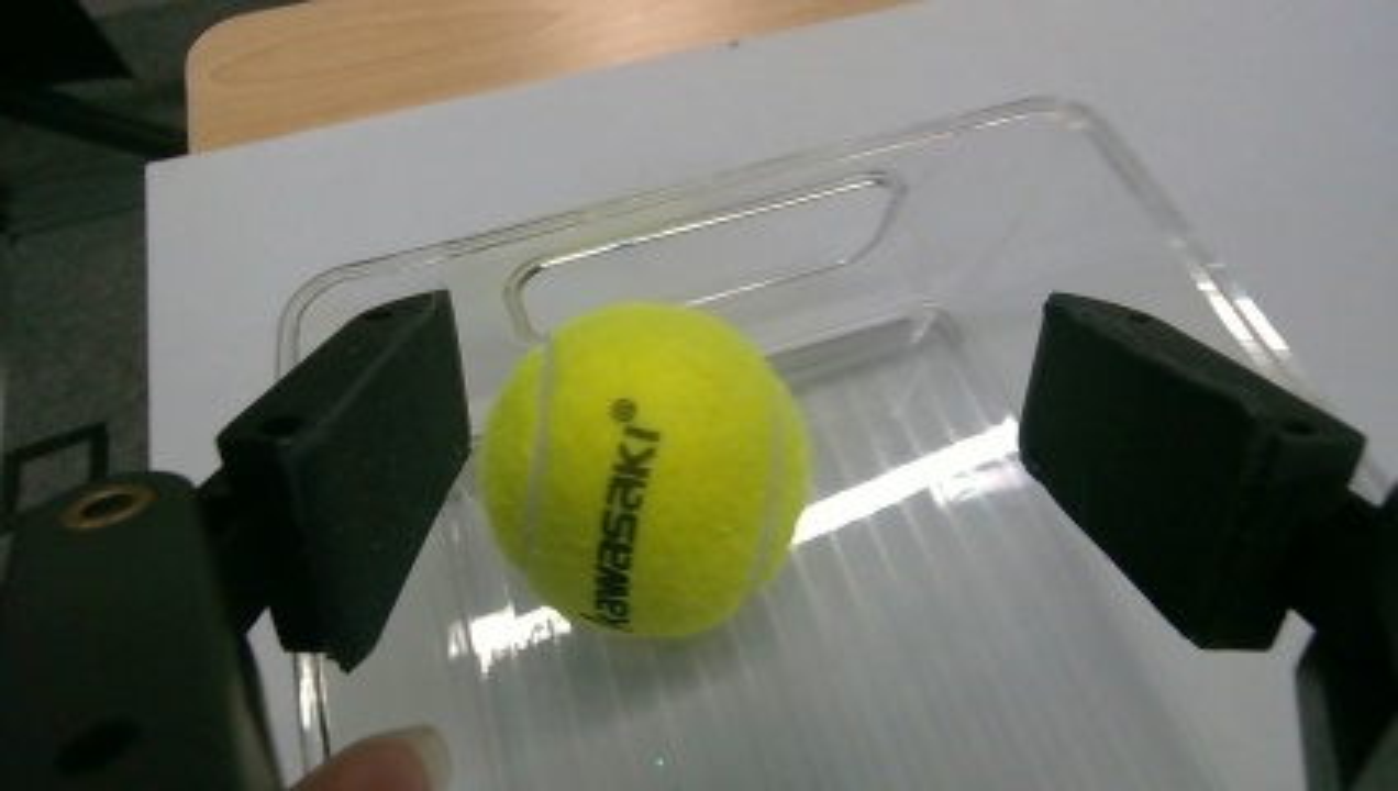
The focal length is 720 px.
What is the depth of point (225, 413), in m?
0.194
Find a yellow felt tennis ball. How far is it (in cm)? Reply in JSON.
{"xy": [644, 453], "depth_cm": 11.6}
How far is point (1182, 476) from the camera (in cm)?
7.6
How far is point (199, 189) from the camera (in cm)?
22.6
